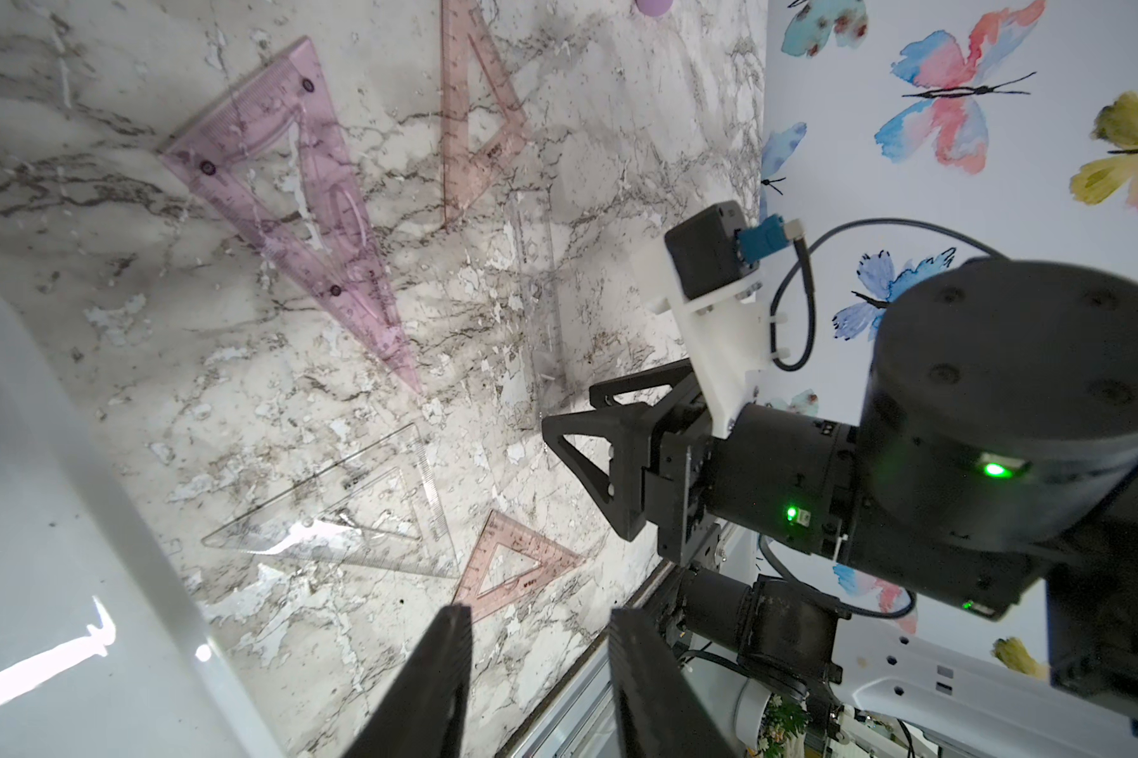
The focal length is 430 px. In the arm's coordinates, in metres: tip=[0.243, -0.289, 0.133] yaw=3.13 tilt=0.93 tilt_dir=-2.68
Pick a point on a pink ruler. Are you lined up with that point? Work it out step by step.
Pink ruler: at (472, 170)
Spot straight below the gripper: (311, 501)
Error right in the picture ≈ 0.079 m
Error up in the picture ≈ 0.139 m
Picture right, in the arm's axes = (cos(yaw), sin(yaw)) = (cos(3.13), sin(3.13)) = (-1.000, 0.012)
Picture up, in the arm's axes = (-sin(yaw), cos(yaw)) = (-0.012, -1.000)
Move = error right × picture right + error up × picture up = 0.079 × (-1.000, 0.012) + 0.139 × (-0.012, -1.000) = (-0.081, -0.138) m
New position = tip + move = (0.243, -0.289) + (-0.081, -0.138) = (0.162, -0.427) m
Distance to move = √((-0.081)² + (-0.138)²) = 0.160 m
Lined up (within 0.02 m)? 0.160 ≥ 0.02, so no
